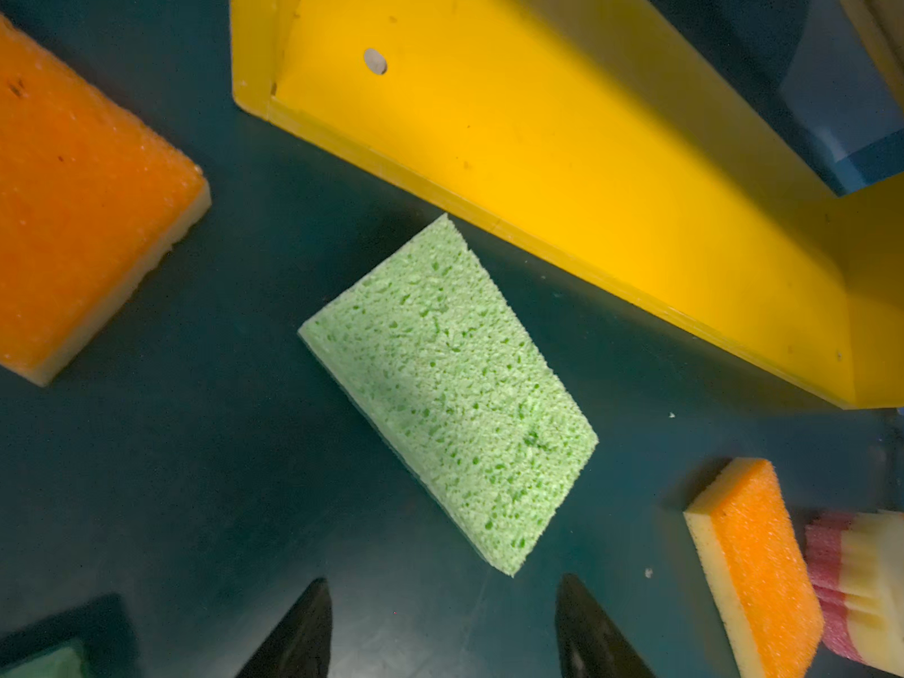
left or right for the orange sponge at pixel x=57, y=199 left
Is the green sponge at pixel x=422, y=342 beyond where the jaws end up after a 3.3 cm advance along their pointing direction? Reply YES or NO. YES
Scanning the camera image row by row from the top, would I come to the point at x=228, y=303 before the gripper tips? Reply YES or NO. YES
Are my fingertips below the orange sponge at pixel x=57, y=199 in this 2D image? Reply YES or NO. YES
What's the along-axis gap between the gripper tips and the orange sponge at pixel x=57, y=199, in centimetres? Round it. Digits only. 5
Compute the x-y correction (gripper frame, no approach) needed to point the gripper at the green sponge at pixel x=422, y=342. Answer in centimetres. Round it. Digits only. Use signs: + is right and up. [-1, 4]
